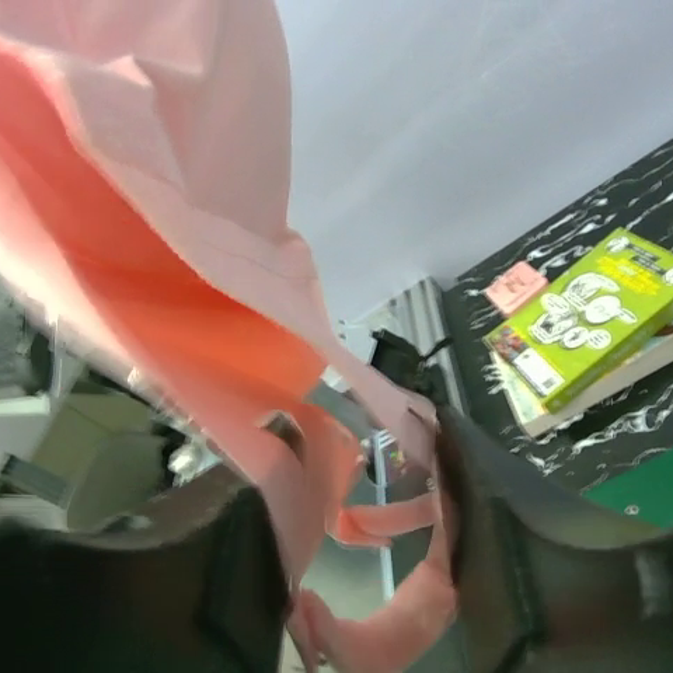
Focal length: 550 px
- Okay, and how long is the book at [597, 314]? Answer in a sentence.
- It's 19.3 centimetres long.
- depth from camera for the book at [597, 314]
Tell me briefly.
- Roughly 56.1 centimetres.
